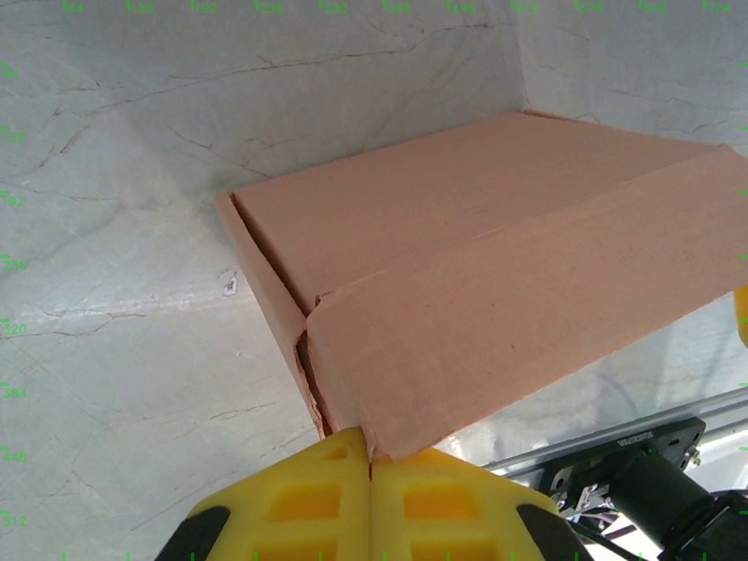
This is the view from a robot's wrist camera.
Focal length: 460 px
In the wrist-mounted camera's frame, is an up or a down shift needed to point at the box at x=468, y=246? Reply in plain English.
Go up to aim at the box at x=468, y=246.
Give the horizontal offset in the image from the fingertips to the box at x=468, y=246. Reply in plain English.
Maybe 24 mm to the right.
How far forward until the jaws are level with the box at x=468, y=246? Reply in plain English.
Something like 37 mm.
